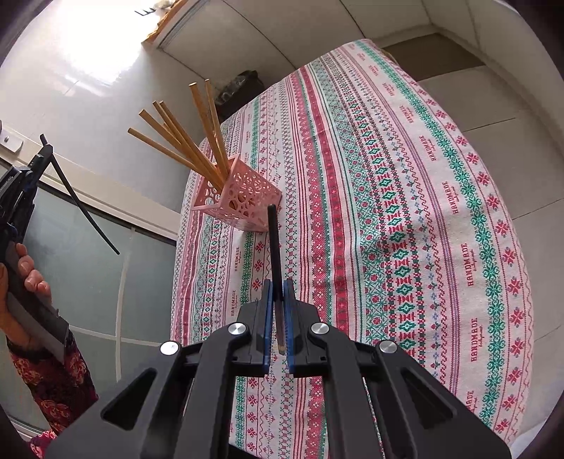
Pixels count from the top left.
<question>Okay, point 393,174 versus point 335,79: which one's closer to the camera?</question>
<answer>Between point 393,174 and point 335,79, the one more in the foreground is point 393,174.</answer>
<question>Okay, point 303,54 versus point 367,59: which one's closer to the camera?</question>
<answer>Between point 303,54 and point 367,59, the one more in the foreground is point 367,59.</answer>
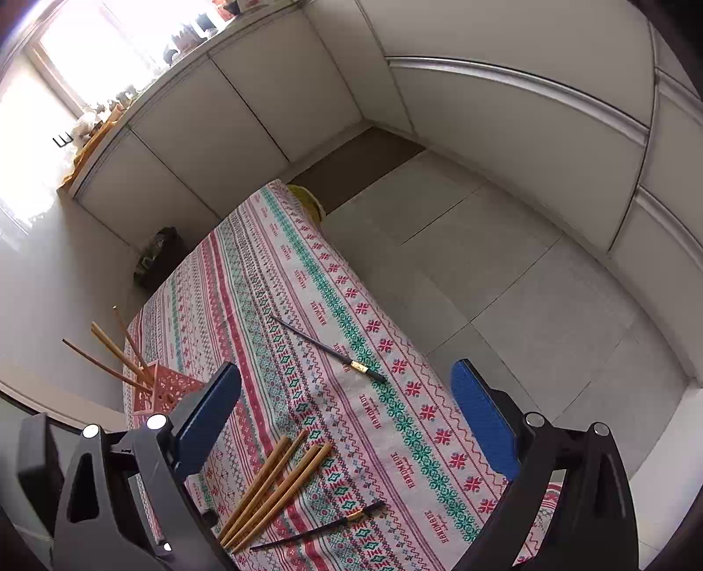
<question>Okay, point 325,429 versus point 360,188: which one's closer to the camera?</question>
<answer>Between point 325,429 and point 360,188, the one more in the foreground is point 325,429.</answer>
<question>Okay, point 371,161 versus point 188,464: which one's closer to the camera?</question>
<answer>Between point 371,161 and point 188,464, the one more in the foreground is point 188,464.</answer>
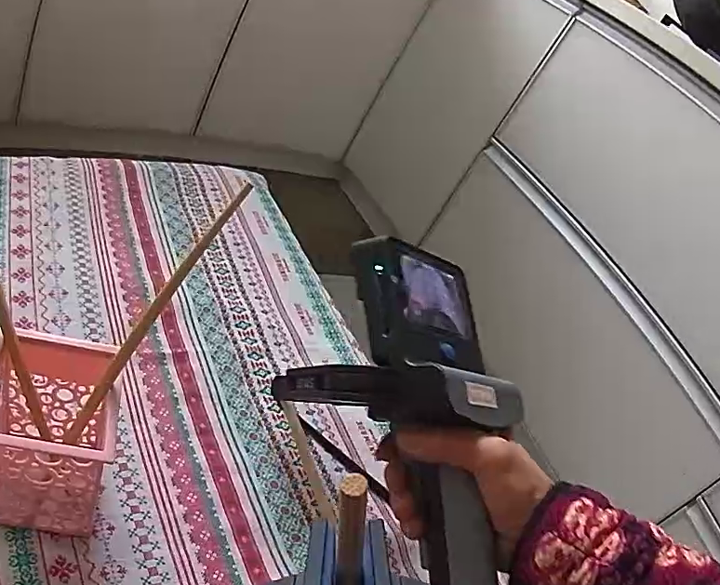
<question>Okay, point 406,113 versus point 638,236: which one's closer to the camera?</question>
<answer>Between point 406,113 and point 638,236, the one more in the foreground is point 638,236.</answer>
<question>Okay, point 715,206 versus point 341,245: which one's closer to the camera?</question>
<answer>Between point 715,206 and point 341,245, the one more in the foreground is point 715,206.</answer>
